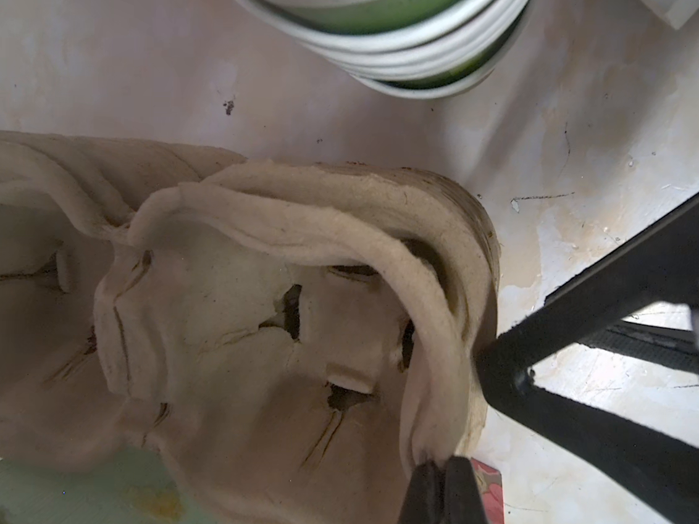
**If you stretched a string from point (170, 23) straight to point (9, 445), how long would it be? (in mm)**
approximately 216mm

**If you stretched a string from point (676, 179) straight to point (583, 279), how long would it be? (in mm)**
approximately 174mm

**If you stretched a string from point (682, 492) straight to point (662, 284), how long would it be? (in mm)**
approximately 40mm

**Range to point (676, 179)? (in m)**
approximately 0.191m

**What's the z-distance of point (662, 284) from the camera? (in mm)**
approximately 63mm

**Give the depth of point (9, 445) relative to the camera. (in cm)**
approximately 17.0cm

